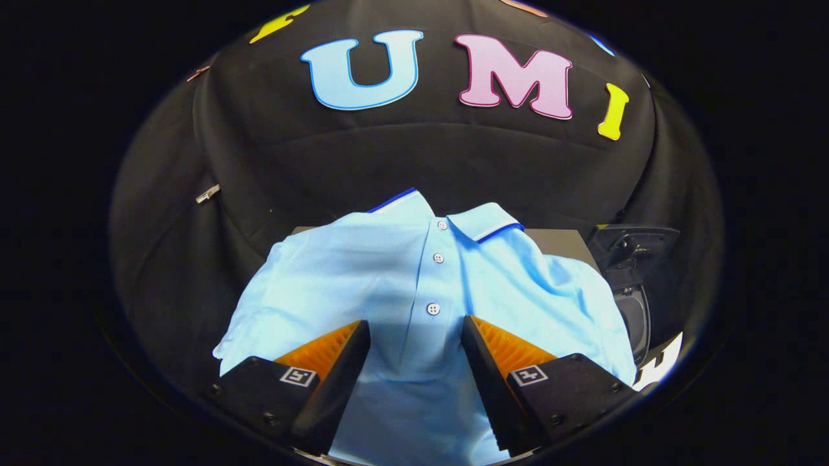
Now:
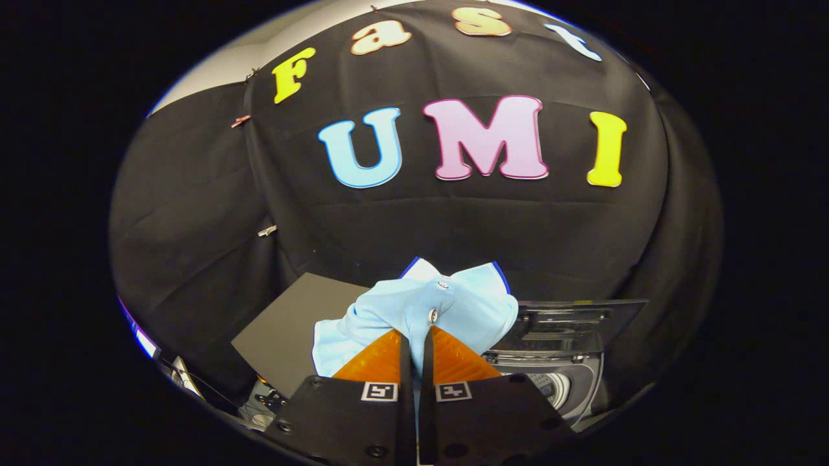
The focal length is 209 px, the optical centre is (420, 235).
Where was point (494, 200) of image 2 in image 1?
[518, 132]
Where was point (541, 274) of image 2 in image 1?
[547, 215]
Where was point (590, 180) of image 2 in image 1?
[600, 130]
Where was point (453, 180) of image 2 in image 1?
[478, 107]
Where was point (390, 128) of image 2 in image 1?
[408, 48]
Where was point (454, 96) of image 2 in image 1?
[491, 36]
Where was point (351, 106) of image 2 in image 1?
[358, 27]
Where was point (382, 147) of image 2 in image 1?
[394, 64]
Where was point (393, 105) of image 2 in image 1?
[416, 29]
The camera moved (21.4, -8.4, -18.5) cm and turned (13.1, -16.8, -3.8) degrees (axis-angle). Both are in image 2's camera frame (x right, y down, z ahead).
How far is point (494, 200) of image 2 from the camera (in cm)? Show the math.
Same point in image 1: (518, 132)
Lens distortion: too large to triangulate
Estimated depth ~ 64.5 cm
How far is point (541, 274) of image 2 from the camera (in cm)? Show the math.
Same point in image 1: (547, 215)
Lens distortion: too large to triangulate
Estimated depth ~ 73.6 cm
